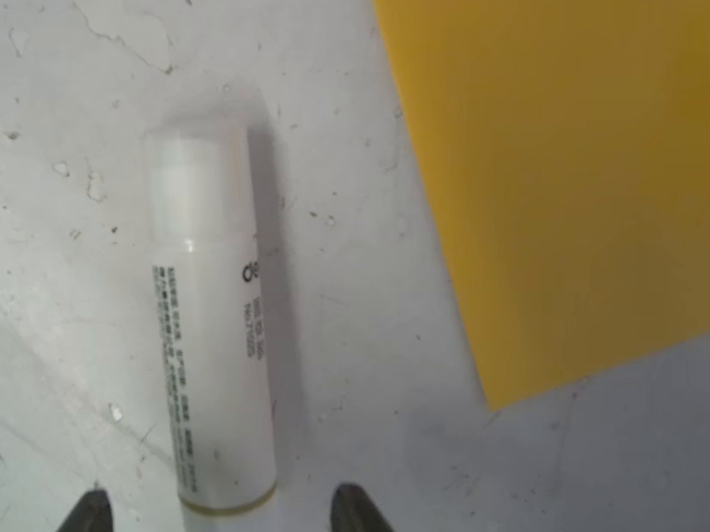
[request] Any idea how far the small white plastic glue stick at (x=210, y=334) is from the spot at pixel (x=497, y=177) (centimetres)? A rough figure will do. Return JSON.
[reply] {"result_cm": 8}
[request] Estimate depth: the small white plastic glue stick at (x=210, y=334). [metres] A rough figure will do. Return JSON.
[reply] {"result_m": 0.11}
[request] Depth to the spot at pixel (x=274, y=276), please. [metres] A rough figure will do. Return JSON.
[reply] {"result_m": 0.14}
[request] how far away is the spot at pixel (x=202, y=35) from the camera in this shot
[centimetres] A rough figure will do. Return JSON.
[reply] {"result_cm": 12}
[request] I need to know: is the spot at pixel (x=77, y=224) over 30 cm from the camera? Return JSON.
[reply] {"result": false}
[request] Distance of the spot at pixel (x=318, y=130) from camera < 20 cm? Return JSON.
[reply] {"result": true}
